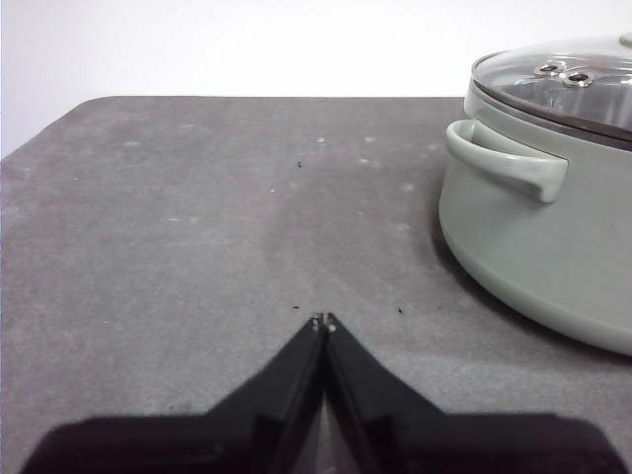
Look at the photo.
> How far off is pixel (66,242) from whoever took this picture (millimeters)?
Roughly 375 mm.
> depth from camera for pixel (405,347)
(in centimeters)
The camera is 28.1 cm from pixel (405,347).
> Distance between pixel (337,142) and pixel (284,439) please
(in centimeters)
Somewhere around 52.6 cm.
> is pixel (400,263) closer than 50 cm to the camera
Yes
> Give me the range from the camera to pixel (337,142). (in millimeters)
The depth is 576 mm.
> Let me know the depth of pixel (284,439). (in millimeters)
75 mm from the camera.
